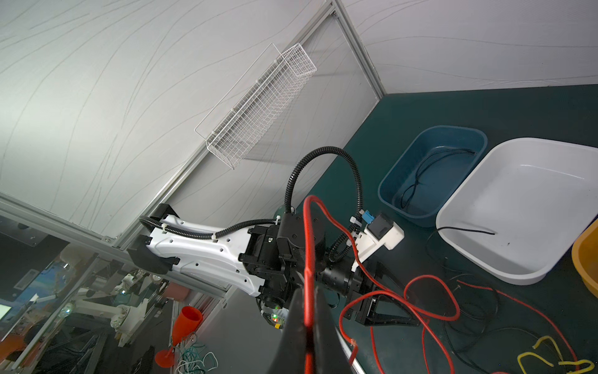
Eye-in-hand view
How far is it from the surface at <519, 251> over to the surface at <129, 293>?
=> Roughly 1463 mm
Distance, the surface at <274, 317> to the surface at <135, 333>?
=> Roughly 994 mm
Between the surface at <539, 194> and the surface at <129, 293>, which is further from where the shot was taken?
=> The surface at <129, 293>
